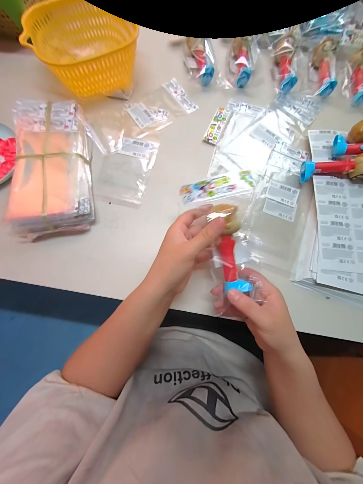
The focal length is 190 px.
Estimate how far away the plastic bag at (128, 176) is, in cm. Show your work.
Opposite edges: (135, 138), (116, 203)
Actual size ≈ 13.5 cm
Size in the image = √((135 − 116)² + (203 − 138)²) = 68 px
Depth = focal length × actual size / size in the image = 190 × 13.5 / 68 = 37.7 cm
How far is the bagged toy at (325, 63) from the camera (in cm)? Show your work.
Opposite edges: (325, 37), (323, 98)
Actual size ≈ 13.8 cm
Size in the image = √((325 − 323)² + (98 − 37)²) = 61 px
Depth = focal length × actual size / size in the image = 190 × 13.8 / 61 = 43.0 cm
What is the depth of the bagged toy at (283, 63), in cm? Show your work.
Opposite edges: (283, 37), (287, 93)
Actual size ≈ 12.8 cm
Size in the image = √((287 − 283)² + (93 − 37)²) = 56 px
Depth = focal length × actual size / size in the image = 190 × 12.8 / 56 = 43.4 cm
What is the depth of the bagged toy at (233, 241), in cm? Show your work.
Opposite edges: (217, 175), (224, 294)
Actual size ≈ 16.6 cm
Size in the image = √((224 − 217)² + (294 − 175)²) = 119 px
Depth = focal length × actual size / size in the image = 190 × 16.6 / 119 = 26.5 cm
